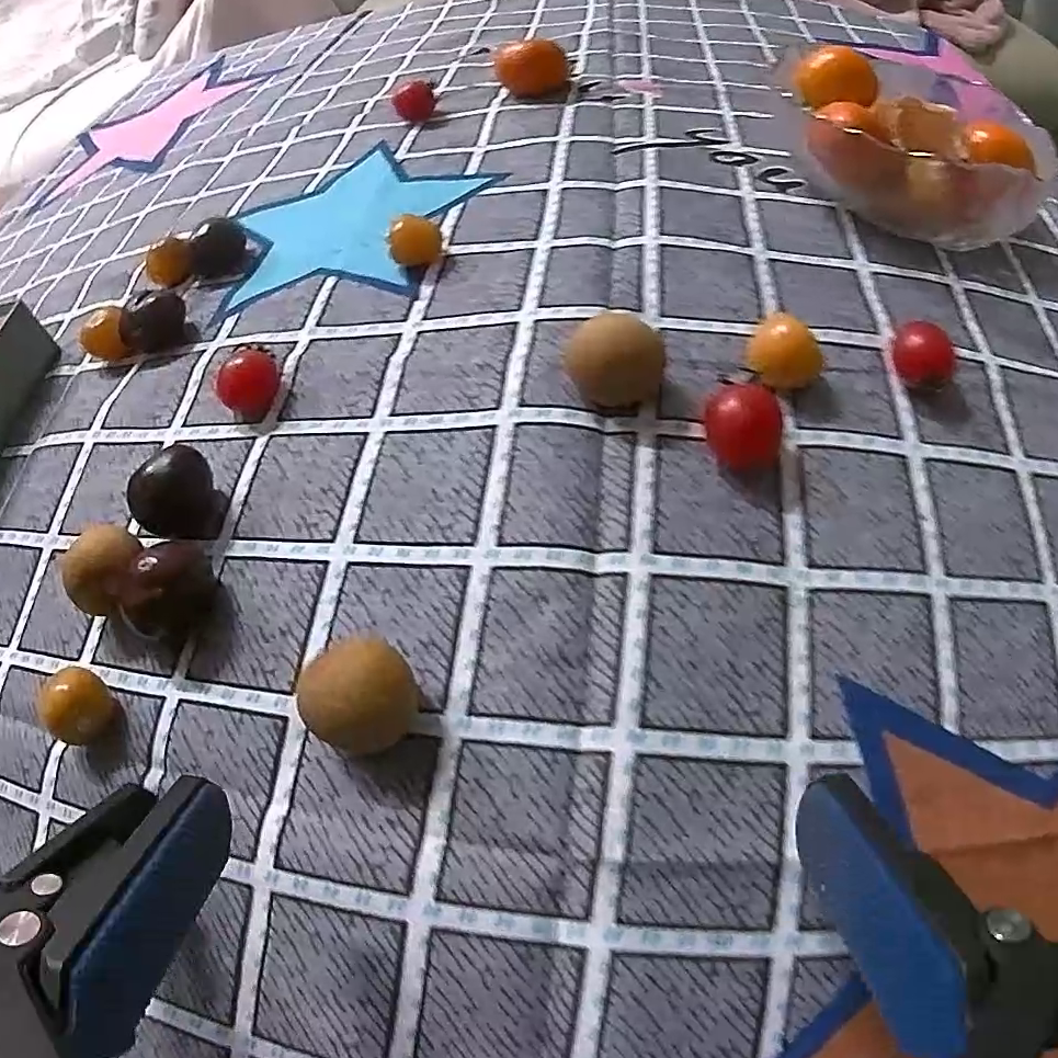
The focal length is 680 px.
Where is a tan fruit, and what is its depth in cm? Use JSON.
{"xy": [354, 695], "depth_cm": 13.6}
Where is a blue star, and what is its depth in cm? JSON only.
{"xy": [352, 220], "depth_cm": 24.9}
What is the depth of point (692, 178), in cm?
23.2
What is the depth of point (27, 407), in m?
0.237
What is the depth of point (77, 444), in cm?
21.4
